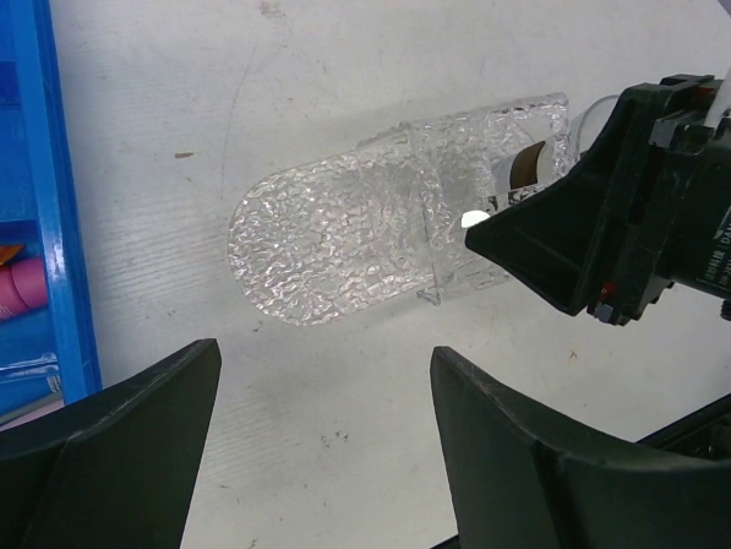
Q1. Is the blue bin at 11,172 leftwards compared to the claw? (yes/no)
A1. Yes.

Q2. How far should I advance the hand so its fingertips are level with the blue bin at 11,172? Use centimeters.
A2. 16.3 cm.

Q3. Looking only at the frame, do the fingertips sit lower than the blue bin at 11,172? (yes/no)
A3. Yes.

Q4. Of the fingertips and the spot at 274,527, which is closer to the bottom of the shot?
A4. The spot at 274,527.

